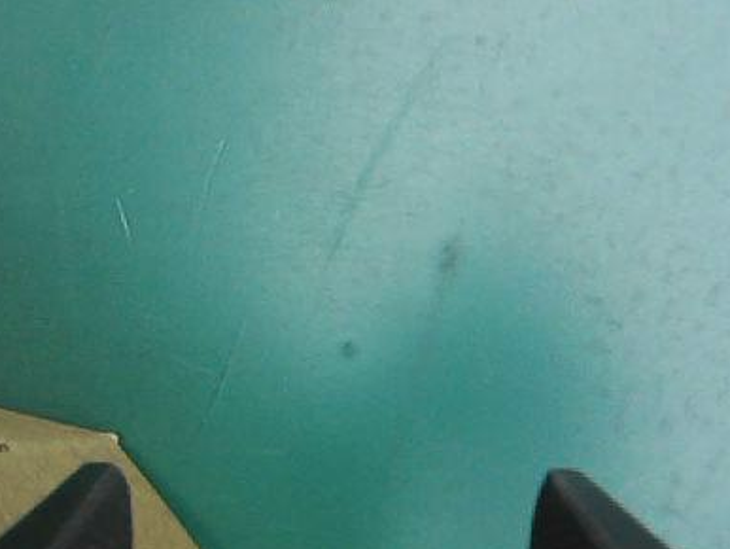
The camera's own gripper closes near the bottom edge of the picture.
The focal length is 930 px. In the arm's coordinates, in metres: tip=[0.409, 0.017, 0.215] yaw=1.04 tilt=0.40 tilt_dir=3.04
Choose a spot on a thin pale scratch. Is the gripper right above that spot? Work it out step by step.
Thin pale scratch: pixel (382, 146)
Where the gripper would land: (409, 405)
Gap right in the picture ≈ -0.008 m
Gap up in the picture ≈ 0.072 m
Picture right, in the arm's axes = (cos(yaw), sin(yaw)) = (cos(1.04), sin(1.04)) = (0.506, 0.862)
Picture up, in the arm's axes = (-sin(yaw), cos(yaw)) = (-0.862, 0.506)
Move = gap right · picture right + gap up · picture up = -0.008 · (0.506, 0.862) + 0.072 · (-0.862, 0.506) = (-0.066, 0.030) m
New position = tip + move = (0.409, 0.017) + (-0.066, 0.030) = (0.343, 0.047) m
Distance to move = √((-0.066)² + 0.030²) = 0.072 m
Lined up (within 0.02 m)? 0.072 ≥ 0.02, so no
